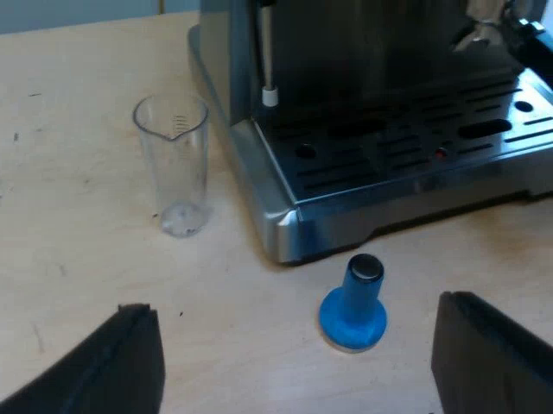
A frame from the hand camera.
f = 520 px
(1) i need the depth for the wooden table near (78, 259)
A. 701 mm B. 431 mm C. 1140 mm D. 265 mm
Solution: B. 431 mm
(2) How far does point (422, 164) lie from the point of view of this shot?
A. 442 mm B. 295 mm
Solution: A. 442 mm
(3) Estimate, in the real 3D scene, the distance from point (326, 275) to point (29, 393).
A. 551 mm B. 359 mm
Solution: B. 359 mm
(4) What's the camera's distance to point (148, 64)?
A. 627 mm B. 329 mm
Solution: A. 627 mm
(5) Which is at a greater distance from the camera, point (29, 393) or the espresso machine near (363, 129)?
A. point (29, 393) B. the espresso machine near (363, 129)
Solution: B. the espresso machine near (363, 129)
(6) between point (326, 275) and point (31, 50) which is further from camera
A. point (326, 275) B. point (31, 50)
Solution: B. point (31, 50)
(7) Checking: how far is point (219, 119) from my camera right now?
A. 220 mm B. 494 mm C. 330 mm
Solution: B. 494 mm
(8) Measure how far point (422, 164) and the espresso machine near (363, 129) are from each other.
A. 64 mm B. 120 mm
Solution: A. 64 mm
